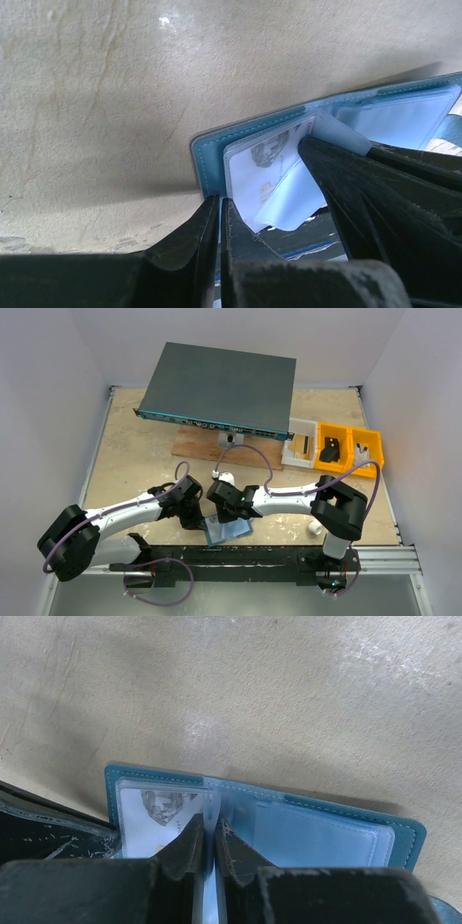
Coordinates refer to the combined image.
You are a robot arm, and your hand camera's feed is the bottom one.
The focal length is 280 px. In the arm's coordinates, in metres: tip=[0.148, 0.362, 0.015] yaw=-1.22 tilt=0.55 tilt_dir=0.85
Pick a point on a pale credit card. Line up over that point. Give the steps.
Pale credit card: pixel (151, 811)
Spot straight below the gripper: (214, 816)
Error right in the image ≈ -0.033 m
Error up in the image ≈ 0.003 m
Image right, in the arm's axes = (cos(yaw), sin(yaw)) = (cos(-1.22), sin(-1.22)) = (0.344, -0.939)
Image up, in the arm's axes = (-sin(yaw), cos(yaw)) = (0.939, 0.344)
Move = error right · image right + error up · image up = -0.033 · (0.344, -0.939) + 0.003 · (0.939, 0.344) = (-0.009, 0.032) m
Target = tip + move = (0.148, 0.362) + (-0.009, 0.032) = (0.139, 0.394) m
Length of the move = √((-0.009)² + 0.032²) = 0.033 m
Lined up before moving (within 0.02 m)? 0.033 ≥ 0.02, so no
